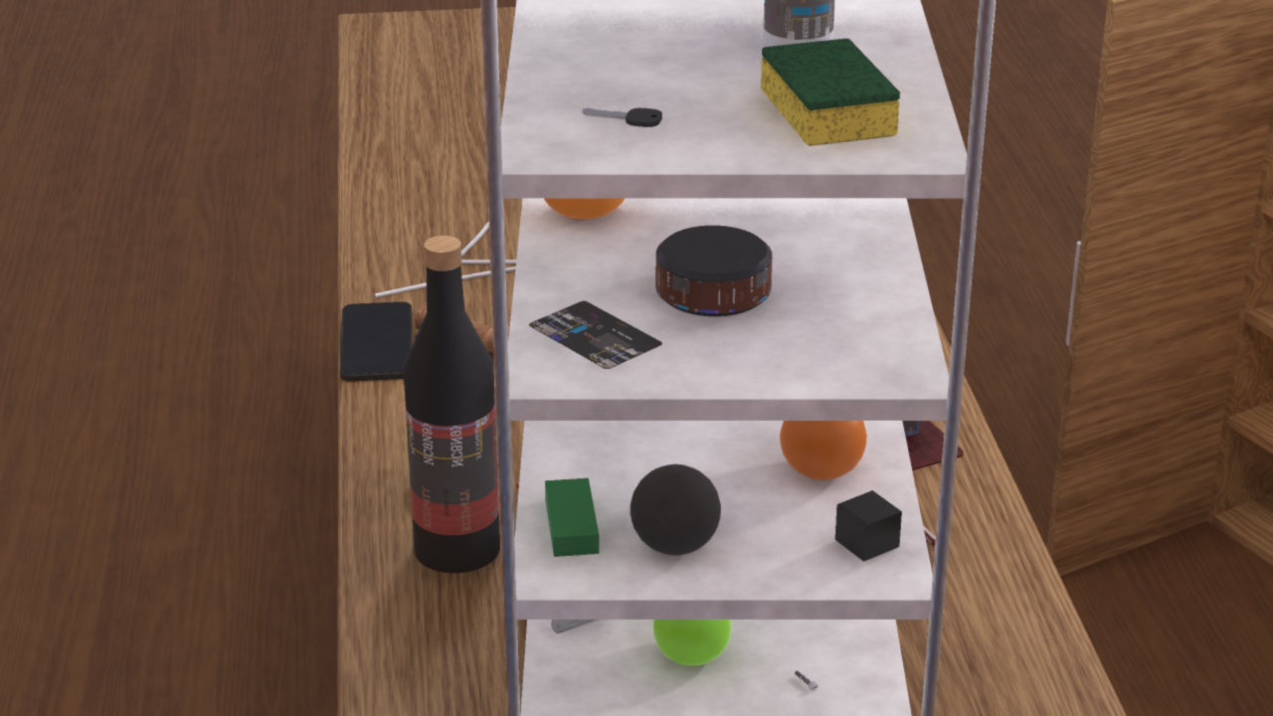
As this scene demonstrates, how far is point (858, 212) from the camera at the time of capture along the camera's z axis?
1.755 meters

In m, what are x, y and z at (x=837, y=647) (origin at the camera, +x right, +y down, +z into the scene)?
(0.164, 0.236, 1.818)

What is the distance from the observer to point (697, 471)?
5.331 ft

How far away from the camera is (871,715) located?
5.721 feet

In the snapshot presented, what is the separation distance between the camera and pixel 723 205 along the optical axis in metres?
1.765

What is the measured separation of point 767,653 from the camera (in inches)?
71.31

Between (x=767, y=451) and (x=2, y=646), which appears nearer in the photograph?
(x=767, y=451)

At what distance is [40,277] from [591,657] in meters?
2.364

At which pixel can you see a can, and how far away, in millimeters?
(713, 270), 1594 millimeters

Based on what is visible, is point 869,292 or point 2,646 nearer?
point 869,292

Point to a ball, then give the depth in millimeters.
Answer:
(675, 509), 1600 millimeters

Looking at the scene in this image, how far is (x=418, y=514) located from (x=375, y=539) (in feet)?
0.252

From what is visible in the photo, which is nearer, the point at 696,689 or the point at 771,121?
the point at 771,121

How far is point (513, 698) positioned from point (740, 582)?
18.7cm

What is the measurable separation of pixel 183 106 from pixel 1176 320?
230.2cm

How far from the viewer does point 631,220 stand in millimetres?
1743

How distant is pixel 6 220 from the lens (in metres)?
4.106

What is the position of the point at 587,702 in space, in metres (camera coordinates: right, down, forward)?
(-0.039, 0.271, 1.757)

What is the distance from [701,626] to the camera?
1764 mm
